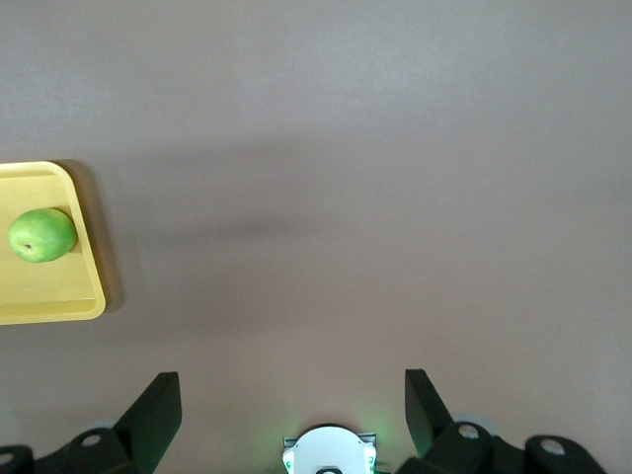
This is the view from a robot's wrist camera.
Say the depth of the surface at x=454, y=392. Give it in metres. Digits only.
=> 0.733
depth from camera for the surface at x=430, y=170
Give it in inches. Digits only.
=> 23.1
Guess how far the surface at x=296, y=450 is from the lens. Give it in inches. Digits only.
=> 29.2
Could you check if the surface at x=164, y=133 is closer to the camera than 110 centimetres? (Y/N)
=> Y.
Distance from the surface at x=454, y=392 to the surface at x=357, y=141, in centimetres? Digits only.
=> 51.3
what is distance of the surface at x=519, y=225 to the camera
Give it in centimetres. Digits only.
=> 61.8
